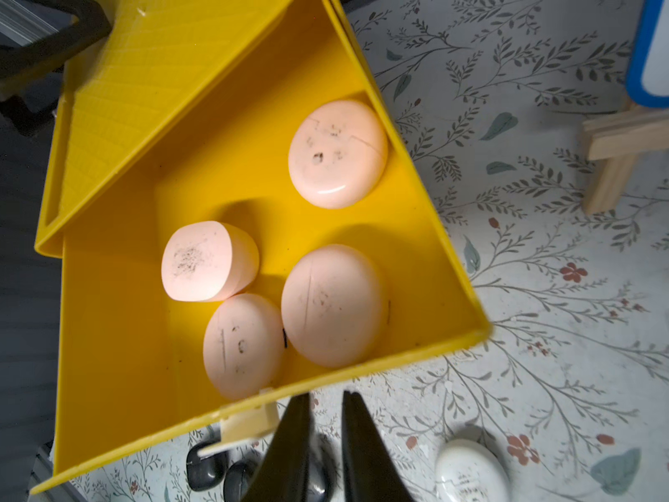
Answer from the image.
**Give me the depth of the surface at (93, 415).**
0.138 metres

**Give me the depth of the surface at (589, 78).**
0.237 metres

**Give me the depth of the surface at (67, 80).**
0.182 metres

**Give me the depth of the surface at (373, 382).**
0.271 metres

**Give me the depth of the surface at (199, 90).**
0.098 metres

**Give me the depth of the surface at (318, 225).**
0.142 metres

